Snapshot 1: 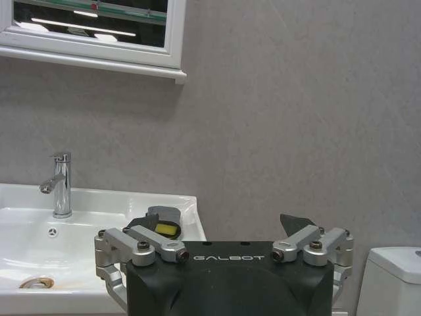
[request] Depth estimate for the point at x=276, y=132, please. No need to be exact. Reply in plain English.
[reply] The distance between the lens and the point at x=276, y=132 is 897mm.
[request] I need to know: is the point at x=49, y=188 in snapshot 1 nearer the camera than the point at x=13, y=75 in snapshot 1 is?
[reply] yes
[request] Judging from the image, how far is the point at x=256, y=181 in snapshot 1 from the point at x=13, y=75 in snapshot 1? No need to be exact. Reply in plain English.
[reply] The straight-line distance between the point at x=256, y=181 in snapshot 1 and the point at x=13, y=75 in snapshot 1 is 841mm.
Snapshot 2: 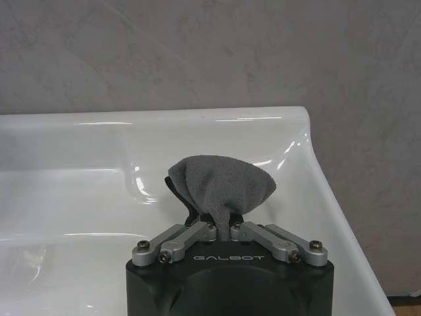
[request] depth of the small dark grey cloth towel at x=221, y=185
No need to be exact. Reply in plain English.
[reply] The range from the camera to the small dark grey cloth towel at x=221, y=185 is 179mm.
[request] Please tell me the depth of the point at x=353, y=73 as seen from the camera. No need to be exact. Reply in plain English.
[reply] Along the camera's viewing axis, the point at x=353, y=73 is 292mm out.
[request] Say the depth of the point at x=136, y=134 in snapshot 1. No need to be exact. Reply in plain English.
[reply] Seen from the camera, the point at x=136, y=134 in snapshot 1 lies at a depth of 838mm.
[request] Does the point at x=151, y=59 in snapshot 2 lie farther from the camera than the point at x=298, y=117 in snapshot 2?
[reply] no
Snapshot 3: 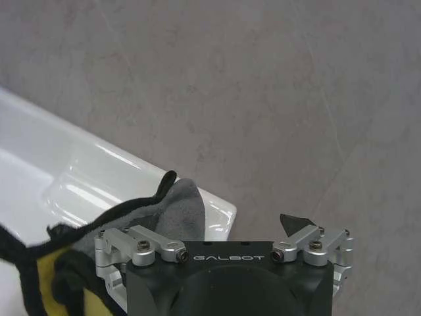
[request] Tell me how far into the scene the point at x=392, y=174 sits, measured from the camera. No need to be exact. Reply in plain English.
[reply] Judging by eye, the point at x=392, y=174 is 305mm from the camera.
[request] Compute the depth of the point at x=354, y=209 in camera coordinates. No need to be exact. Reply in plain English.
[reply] The point at x=354, y=209 lies at roughly 322mm from the camera.
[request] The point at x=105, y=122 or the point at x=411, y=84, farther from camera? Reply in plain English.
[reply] Looking at the point at x=105, y=122 and the point at x=411, y=84, the one further back is the point at x=105, y=122.
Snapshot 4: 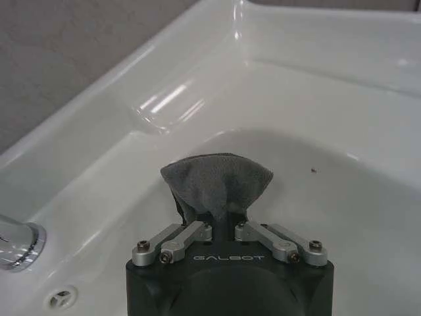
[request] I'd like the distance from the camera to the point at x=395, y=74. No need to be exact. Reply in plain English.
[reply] In this image, the depth of the point at x=395, y=74 is roughly 234mm.
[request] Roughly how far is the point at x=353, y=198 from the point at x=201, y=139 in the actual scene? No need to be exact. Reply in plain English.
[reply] Measured in 3D, the distance from the point at x=353, y=198 to the point at x=201, y=139 is 165mm.
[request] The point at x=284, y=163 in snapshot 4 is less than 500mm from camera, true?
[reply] yes
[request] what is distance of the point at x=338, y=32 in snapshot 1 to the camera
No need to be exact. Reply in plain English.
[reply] The point at x=338, y=32 in snapshot 1 is at a depth of 878mm.
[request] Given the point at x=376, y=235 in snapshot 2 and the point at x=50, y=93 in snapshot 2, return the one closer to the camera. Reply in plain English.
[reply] Weighing the point at x=376, y=235 in snapshot 2 against the point at x=50, y=93 in snapshot 2 for camera distance, the nearer is the point at x=50, y=93 in snapshot 2.
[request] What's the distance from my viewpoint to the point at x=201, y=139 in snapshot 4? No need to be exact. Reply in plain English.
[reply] The camera is separated from the point at x=201, y=139 in snapshot 4 by 300mm.
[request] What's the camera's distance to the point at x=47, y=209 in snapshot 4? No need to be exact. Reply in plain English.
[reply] The camera sees the point at x=47, y=209 in snapshot 4 at a depth of 307mm.
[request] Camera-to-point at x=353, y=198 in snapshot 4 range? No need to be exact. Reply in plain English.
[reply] Along the camera's viewing axis, the point at x=353, y=198 in snapshot 4 is 220mm out.
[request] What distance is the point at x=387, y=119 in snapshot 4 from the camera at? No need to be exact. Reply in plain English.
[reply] The camera is separated from the point at x=387, y=119 in snapshot 4 by 225mm.
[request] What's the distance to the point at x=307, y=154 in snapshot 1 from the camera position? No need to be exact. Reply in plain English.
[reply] The point at x=307, y=154 in snapshot 1 sits 922mm from the camera.
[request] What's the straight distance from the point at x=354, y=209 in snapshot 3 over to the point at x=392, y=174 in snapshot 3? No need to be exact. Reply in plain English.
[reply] The vector from the point at x=354, y=209 in snapshot 3 to the point at x=392, y=174 in snapshot 3 has a length of 60mm.
